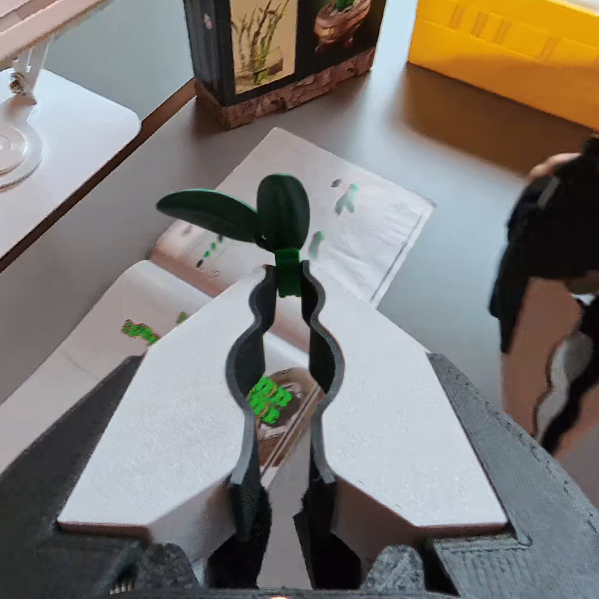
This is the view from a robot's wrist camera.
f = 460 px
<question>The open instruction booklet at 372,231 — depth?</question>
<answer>roughly 40.0 cm</answer>
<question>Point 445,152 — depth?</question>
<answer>roughly 45.7 cm</answer>
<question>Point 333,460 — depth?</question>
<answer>roughly 7.3 cm</answer>
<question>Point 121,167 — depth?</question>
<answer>roughly 41.4 cm</answer>
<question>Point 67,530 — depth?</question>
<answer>roughly 6.3 cm</answer>
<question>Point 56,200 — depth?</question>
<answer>roughly 38.4 cm</answer>
